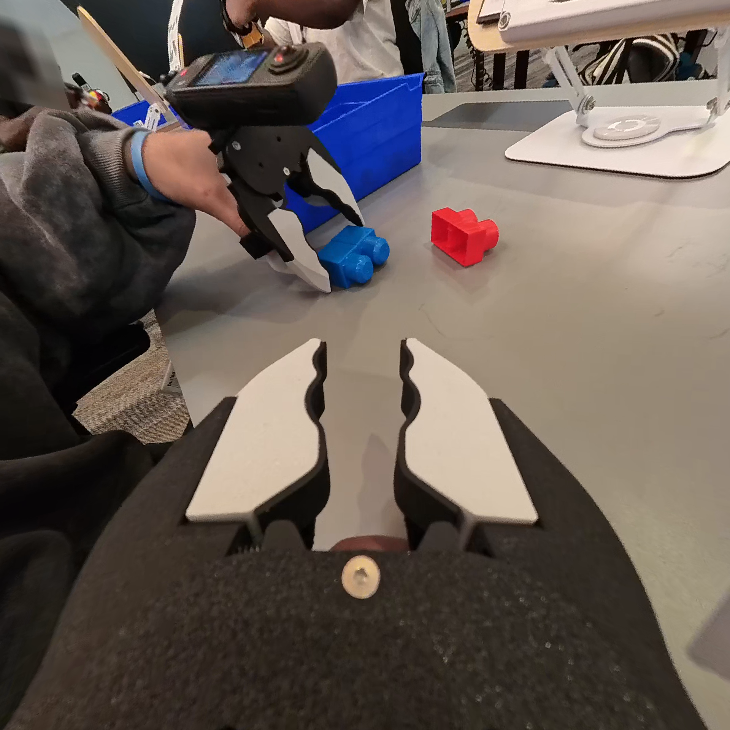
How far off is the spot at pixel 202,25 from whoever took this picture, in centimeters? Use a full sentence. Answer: In camera coordinates, the spot at pixel 202,25 has a depth of 230.6 centimeters.
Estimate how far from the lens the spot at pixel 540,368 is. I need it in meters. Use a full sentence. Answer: From the viewpoint of this photo, the spot at pixel 540,368 is 0.204 meters away.
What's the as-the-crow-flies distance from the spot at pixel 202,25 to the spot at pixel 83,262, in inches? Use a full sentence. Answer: The 3D distance between the spot at pixel 202,25 and the spot at pixel 83,262 comes to 131.1 inches.
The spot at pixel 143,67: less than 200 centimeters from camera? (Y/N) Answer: N
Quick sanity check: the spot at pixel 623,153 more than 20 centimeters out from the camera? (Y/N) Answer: Y
